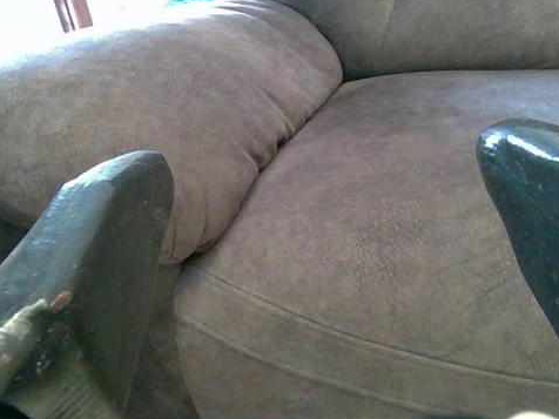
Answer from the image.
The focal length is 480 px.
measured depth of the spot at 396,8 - 676 millimeters
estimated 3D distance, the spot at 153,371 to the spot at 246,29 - 401 millimeters
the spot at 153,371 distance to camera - 435 millimeters
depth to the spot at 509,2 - 634 millimeters
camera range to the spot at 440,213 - 358 millimeters
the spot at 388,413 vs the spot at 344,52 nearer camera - the spot at 388,413
